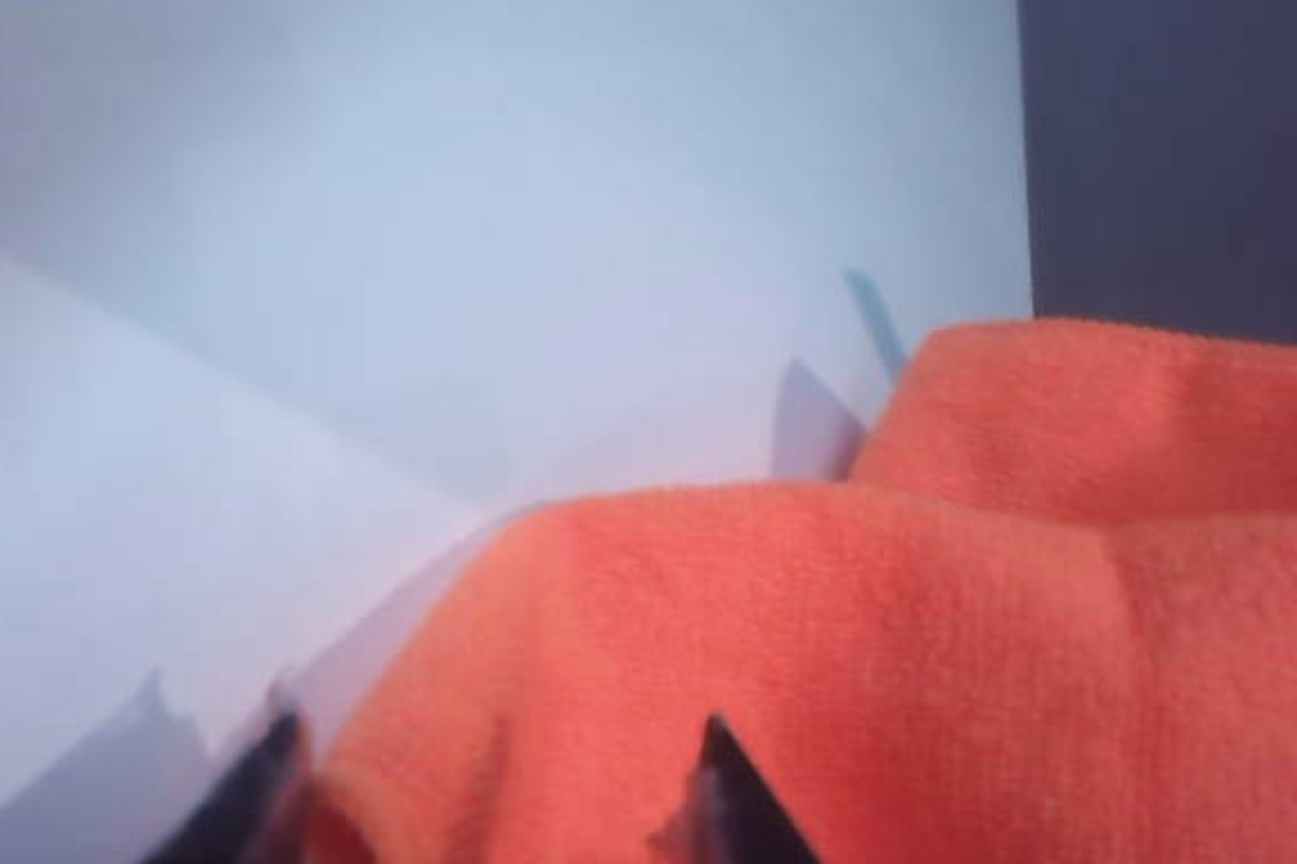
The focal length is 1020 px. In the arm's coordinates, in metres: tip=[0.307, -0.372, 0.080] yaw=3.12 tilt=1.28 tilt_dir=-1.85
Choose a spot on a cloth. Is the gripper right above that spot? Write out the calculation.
Cloth: at (874, 663)
Spot straight below the gripper: (317, 826)
Gap right in the image ≈ 0.072 m
Gap up in the image ≈ 0.031 m
Image right, in the arm's axes = (cos(yaw), sin(yaw)) = (cos(3.12), sin(3.12)) = (-1.000, 0.022)
Image up, in the arm's axes = (-sin(yaw), cos(yaw)) = (-0.022, -1.000)
Move = gap right * image right + gap up * image up = 0.072 * (-1.000, 0.022) + 0.031 * (-0.022, -1.000) = (-0.073, -0.029) m
Goal = tip + move = (0.307, -0.372) + (-0.073, -0.029) = (0.234, -0.401) m
Length of the move = sqrt((-0.073)^2 + (-0.029)^2) = 0.079 m
Lined up (within 0.02 m)? 0.079 >= 0.02, so no
